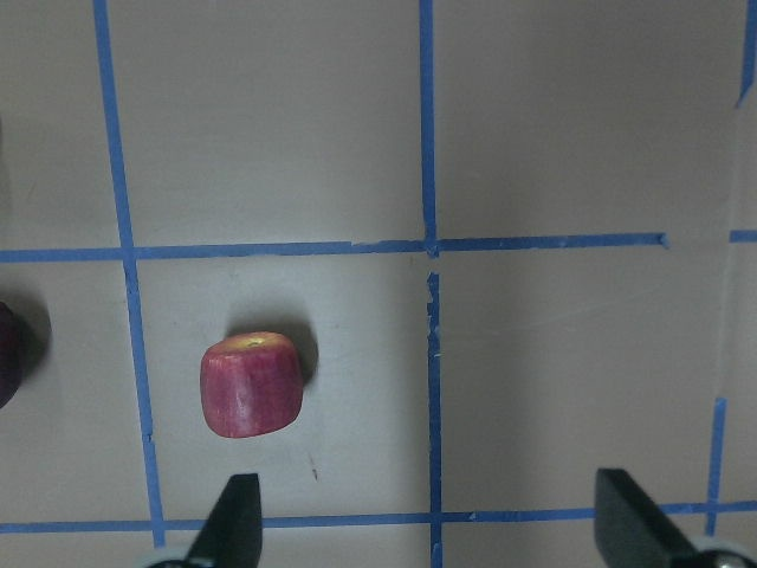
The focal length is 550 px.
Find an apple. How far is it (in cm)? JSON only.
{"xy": [251, 375], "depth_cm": 38.3}
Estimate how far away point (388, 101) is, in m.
0.411
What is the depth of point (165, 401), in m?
0.456
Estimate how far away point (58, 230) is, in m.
0.427
